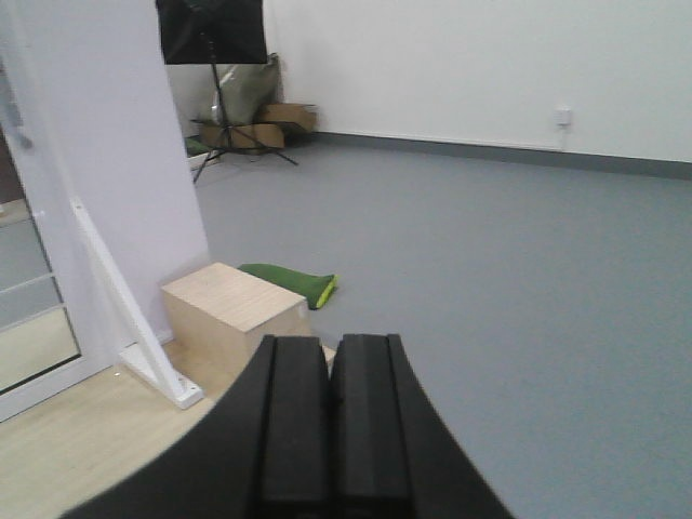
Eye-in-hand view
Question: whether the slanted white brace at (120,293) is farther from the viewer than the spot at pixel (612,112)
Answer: No.

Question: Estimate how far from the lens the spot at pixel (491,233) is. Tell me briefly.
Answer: 2.46 meters, roughly.

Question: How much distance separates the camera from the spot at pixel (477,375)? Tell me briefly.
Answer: Depth: 1.54 meters.

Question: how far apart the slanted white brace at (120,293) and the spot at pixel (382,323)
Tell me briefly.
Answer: That's roughly 0.85 meters.

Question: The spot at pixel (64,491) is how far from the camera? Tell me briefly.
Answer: Approximately 1.26 meters.

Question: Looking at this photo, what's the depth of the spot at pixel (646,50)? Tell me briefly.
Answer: It's 2.75 meters away.

